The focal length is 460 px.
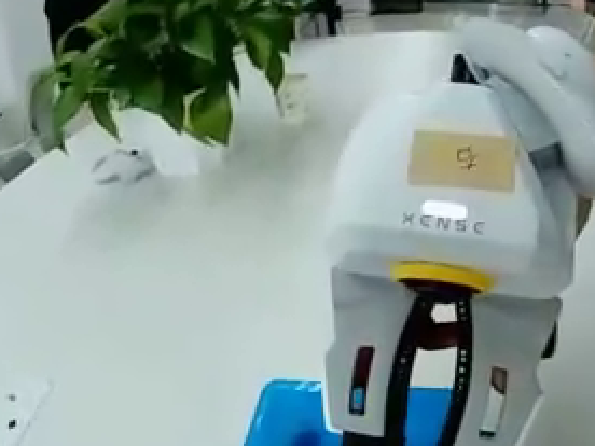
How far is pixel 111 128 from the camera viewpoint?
60.3 cm

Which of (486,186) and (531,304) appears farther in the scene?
(531,304)

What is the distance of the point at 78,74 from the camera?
52.6cm

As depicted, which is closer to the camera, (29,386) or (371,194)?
(371,194)

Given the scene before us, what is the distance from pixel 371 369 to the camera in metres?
0.162

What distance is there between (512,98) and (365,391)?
0.115 m

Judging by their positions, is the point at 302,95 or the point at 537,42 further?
the point at 302,95

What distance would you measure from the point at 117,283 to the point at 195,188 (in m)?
0.207

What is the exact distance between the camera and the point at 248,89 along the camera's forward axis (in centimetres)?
110.0

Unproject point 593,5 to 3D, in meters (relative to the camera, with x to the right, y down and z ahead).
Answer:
(3.721, -3.073, 4.629)

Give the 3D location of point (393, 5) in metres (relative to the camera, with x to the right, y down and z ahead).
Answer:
(1.222, -3.149, 5.908)

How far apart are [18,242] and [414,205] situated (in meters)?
0.711

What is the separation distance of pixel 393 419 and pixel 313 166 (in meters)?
0.495

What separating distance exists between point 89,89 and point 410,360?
0.534 metres

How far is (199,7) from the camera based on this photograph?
0.497 metres

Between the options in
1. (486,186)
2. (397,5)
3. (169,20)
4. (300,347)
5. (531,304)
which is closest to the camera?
(486,186)

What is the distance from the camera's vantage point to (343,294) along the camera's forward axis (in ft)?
0.551

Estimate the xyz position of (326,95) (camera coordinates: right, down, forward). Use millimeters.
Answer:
(54, -269, 938)

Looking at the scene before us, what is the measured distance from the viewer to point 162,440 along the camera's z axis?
290 millimetres

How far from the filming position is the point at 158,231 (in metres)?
0.550

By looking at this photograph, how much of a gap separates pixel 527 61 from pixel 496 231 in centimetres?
4.5

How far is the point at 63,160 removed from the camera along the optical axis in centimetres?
93.5

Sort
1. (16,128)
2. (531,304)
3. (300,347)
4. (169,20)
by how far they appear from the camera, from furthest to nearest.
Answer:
(16,128) > (169,20) > (300,347) > (531,304)
